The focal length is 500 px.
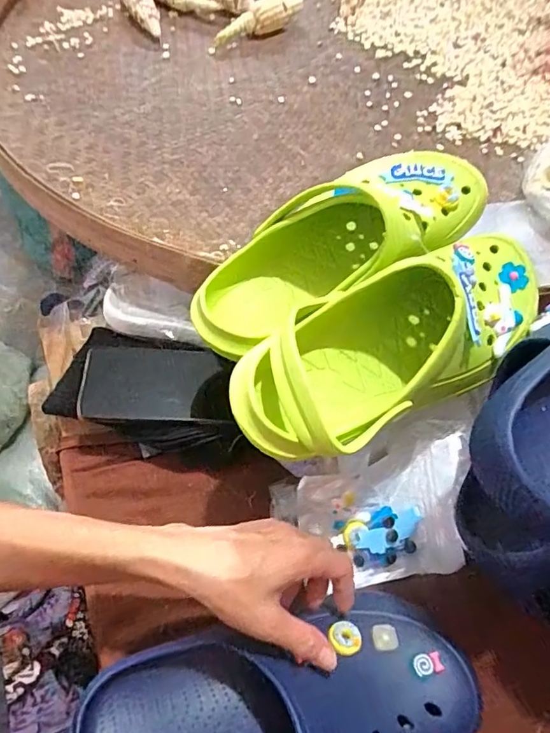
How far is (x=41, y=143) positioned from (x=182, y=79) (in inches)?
10.05

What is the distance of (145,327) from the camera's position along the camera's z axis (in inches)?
20.34

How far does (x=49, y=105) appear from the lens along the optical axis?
770 millimetres

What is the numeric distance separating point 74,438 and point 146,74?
65.1 centimetres

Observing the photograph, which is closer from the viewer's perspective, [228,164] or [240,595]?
[240,595]

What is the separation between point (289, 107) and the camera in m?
0.778

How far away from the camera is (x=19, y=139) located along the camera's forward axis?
718 millimetres

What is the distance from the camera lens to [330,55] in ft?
2.772

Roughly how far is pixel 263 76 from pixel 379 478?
68.5 centimetres

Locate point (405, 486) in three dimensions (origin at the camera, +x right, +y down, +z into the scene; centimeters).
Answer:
(11.8, 10.8, 45.5)

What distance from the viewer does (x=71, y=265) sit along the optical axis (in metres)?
1.441

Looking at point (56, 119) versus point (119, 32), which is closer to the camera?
point (56, 119)

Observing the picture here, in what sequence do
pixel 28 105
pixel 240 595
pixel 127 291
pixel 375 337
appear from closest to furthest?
pixel 240 595 → pixel 375 337 → pixel 127 291 → pixel 28 105

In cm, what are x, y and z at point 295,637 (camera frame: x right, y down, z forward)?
(1.3, 17.7, 32.9)

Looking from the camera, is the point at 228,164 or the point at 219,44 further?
the point at 219,44

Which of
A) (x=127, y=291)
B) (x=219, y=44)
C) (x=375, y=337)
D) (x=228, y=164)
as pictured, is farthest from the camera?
(x=219, y=44)

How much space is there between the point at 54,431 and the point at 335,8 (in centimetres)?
89.7

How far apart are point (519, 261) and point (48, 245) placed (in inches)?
51.07

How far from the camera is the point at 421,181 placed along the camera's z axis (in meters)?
0.450

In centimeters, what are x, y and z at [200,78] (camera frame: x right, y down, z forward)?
(-12.1, -46.6, 81.6)

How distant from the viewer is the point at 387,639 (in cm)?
37.8

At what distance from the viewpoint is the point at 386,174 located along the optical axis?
0.453 meters

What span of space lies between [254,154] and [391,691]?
0.658 meters
